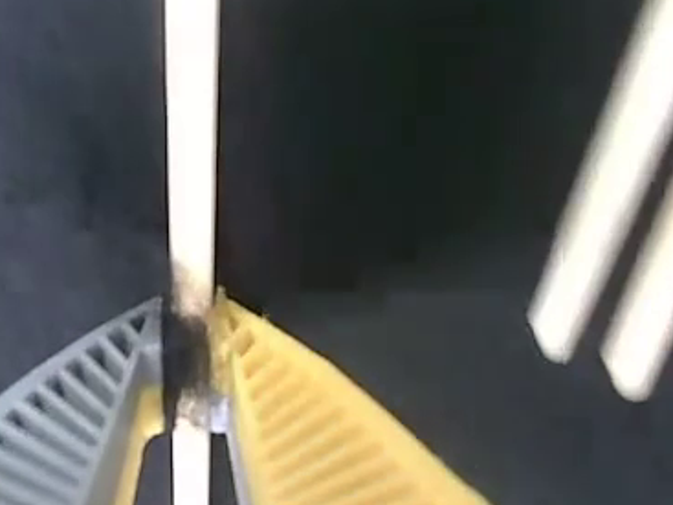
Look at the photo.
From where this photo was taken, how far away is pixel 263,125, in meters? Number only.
0.107

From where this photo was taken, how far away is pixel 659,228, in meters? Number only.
0.129

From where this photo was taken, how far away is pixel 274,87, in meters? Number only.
0.103

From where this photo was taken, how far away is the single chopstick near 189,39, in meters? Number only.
0.098

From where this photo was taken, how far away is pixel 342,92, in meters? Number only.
0.106

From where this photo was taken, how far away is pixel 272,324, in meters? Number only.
0.128

